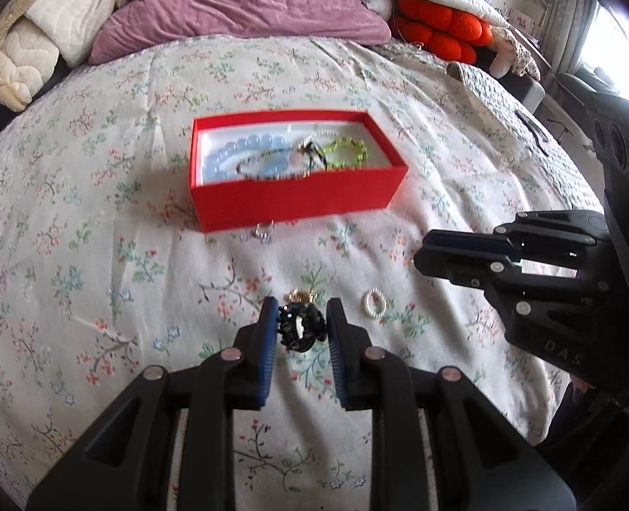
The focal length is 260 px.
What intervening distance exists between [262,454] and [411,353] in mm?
129

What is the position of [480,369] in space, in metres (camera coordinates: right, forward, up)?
(0.144, 0.172, -0.100)

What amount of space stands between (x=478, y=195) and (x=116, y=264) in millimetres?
413

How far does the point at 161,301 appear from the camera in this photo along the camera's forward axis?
0.530 feet

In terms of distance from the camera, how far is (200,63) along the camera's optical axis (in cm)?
28.8

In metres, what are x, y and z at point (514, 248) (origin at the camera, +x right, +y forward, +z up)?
(0.110, 0.109, 0.002)

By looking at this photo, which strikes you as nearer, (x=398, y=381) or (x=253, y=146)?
(x=398, y=381)

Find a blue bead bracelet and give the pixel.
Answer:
(244, 146)

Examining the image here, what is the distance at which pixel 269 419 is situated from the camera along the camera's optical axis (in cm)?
14.0

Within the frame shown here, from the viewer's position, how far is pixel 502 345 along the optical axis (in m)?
0.191

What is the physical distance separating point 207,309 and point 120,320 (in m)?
0.072

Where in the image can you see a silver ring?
(263, 231)

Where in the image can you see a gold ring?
(301, 295)

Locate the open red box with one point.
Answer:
[295,207]

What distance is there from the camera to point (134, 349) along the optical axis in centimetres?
13.9

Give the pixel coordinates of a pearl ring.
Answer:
(374, 304)

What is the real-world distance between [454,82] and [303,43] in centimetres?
33.6

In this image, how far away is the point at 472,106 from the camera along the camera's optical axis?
1.267 feet

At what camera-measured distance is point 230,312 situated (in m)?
0.172

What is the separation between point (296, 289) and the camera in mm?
192

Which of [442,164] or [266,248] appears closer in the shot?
[266,248]

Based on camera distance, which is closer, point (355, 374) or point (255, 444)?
point (355, 374)
